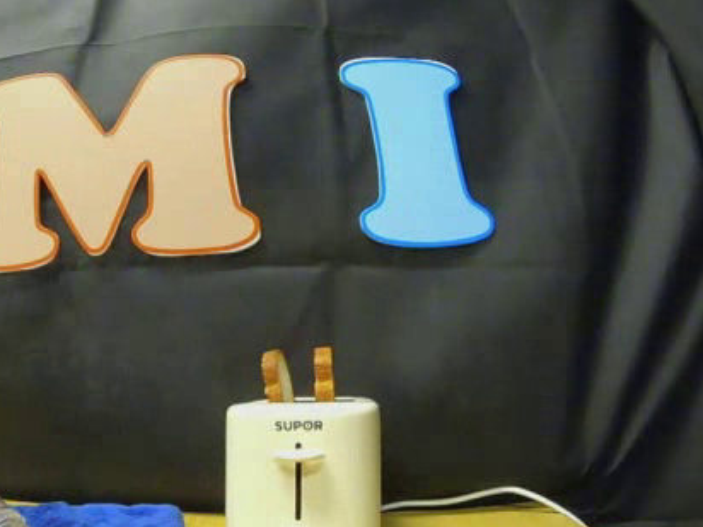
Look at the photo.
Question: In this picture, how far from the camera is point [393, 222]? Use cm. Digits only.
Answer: 65.3

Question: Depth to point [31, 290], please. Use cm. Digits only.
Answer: 58.8

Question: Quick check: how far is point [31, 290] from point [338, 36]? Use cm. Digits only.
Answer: 56.8

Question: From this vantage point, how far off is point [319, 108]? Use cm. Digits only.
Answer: 68.2

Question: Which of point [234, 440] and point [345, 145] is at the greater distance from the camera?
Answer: point [345, 145]

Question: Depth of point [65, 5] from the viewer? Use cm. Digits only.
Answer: 69.4

